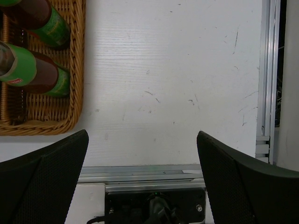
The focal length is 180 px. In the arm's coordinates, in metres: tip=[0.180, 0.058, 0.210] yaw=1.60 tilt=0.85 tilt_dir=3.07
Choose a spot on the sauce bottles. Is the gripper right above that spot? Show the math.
Sauce bottles: pixel (33, 70)
Spot straight below the gripper: (134, 119)
Error right in the image ≈ -0.112 m
Error up in the image ≈ 0.062 m
Image right, in the arm's axes = (cos(yaw), sin(yaw)) = (cos(1.60), sin(1.60)) = (-0.029, 1.000)
Image up, in the arm's axes = (-sin(yaw), cos(yaw)) = (-1.000, -0.029)
Move = error right × image right + error up × image up = -0.112 × (-0.029, 1.000) + 0.062 × (-1.000, -0.029) = (-0.059, -0.114) m
Target = tip + move = (0.180, 0.058) + (-0.059, -0.114) = (0.121, -0.056) m
Distance to move = √((-0.059)² + (-0.114)²) = 0.128 m
Lined up (within 0.02 m)? 0.128 ≥ 0.02, so no
